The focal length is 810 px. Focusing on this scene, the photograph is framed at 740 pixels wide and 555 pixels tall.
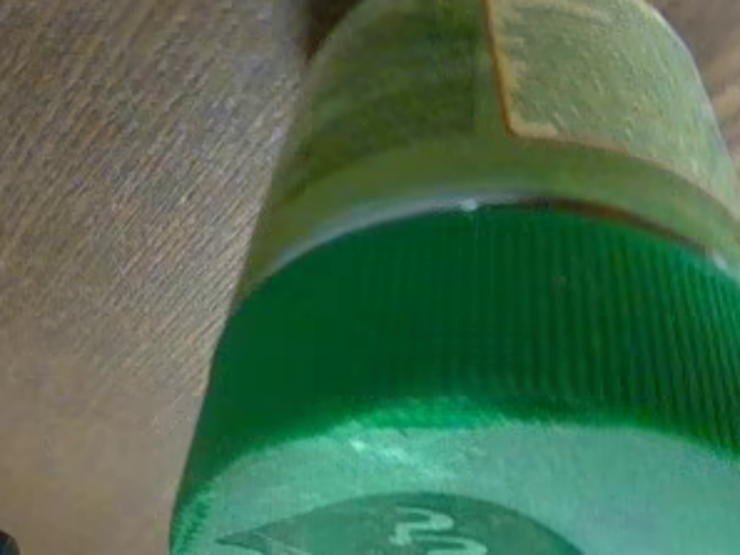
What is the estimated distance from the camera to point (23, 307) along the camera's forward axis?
0.189 meters

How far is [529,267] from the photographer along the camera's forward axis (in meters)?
0.067

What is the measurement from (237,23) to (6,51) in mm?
41

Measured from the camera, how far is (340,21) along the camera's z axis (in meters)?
0.122

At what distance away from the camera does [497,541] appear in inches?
2.84

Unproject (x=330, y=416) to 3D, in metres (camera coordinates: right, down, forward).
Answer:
(-0.003, 0.011, 0.064)

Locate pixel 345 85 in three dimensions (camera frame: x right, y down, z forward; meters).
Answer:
(-0.003, -0.024, 0.101)

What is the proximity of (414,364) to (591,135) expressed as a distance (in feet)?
0.106

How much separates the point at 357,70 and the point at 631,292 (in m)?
0.050

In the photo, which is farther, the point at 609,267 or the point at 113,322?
the point at 113,322

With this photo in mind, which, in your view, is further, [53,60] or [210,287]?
[210,287]

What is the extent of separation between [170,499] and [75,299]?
0.085 m

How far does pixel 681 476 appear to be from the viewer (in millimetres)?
63

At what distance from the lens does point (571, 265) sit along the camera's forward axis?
0.067 m

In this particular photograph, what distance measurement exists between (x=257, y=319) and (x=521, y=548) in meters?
0.033

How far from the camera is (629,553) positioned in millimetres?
71

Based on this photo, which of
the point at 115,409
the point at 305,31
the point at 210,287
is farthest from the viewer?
the point at 115,409

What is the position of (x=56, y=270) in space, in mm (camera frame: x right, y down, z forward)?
(-67, -2, 179)

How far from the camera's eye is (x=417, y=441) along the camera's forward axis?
6.3 cm

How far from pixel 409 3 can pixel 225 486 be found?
68 mm

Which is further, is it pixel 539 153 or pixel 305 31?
pixel 305 31

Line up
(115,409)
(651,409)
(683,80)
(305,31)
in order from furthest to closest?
1. (115,409)
2. (305,31)
3. (683,80)
4. (651,409)

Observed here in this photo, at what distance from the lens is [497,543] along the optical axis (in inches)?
2.86
